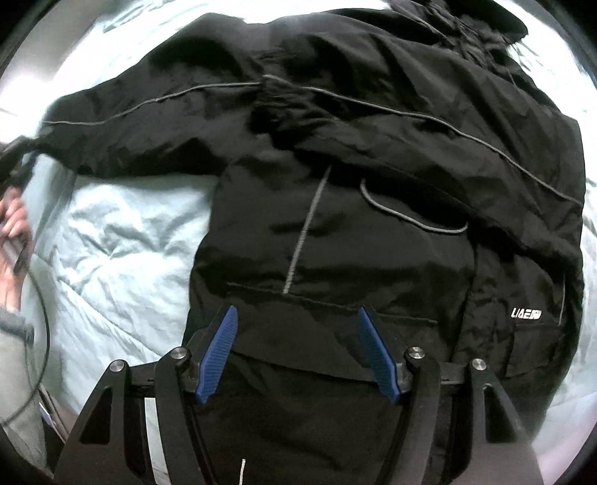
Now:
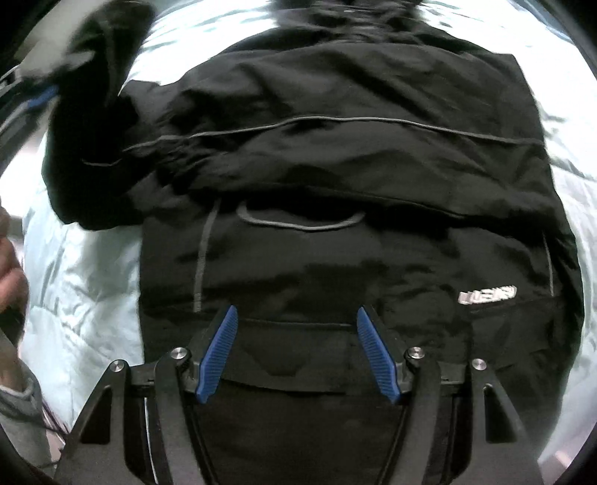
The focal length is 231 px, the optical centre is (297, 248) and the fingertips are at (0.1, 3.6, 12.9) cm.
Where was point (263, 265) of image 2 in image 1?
[381, 253]
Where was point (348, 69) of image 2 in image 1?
[469, 87]
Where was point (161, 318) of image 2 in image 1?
[230, 296]
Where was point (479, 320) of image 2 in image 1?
[518, 332]
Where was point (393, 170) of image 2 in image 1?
[495, 196]
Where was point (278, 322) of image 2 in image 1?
[383, 313]
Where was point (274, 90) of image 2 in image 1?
[410, 78]
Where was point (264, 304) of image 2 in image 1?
[373, 295]
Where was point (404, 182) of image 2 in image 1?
[500, 209]
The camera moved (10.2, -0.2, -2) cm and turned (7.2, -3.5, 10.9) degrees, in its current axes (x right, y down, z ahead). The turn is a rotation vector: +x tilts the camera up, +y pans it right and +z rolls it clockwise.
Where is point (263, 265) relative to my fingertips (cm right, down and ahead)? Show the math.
Same point in image 1: (381, 253)
Lens distortion: small
Without the rotation = (381, 253) rotated by (-7.2, 3.5, -10.9) degrees = (400, 265)
Disparity in x = 400 - 263 = 137 px
Pixels from centre = 400 - 297 = 103 px
Depth = (focal length * move right - pixels from centre * move ahead) / disparity = (231 * 10.2 - 103 * (-2)) / 137 = (2356.2 - (-206)) / 137 = 2562.2 / 137 = 18.7 cm
Right of the camera = (x - centre x) * depth / focal length = (263 - 297) * 18.7 / 231 = -2.8 cm
Down from the camera = (y - centre y) * depth / focal length = (265 - 248) * 18.7 / 231 = 1.4 cm
Offset = (right, down, depth) - fingertips = (-2.8, 1.4, 18.7) - (0.1, 3.6, 12.9) = (-2.9, -2.2, 5.8) cm
Would closing now pinch that exact spot? no
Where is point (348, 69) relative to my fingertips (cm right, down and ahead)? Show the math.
Same point in image 1: (469, 87)
Lens distortion: too large to triangulate
Depth by eye ≈ 17.3 cm
Right of the camera ≈ 5.1 cm
Down from the camera ≈ -17.7 cm
Offset = (right, down, depth) - fingertips = (5.1, -17.7, 17.3) - (0.1, 3.6, 12.9) = (5.0, -21.3, 4.4) cm
Would closing now pinch that exact spot? no
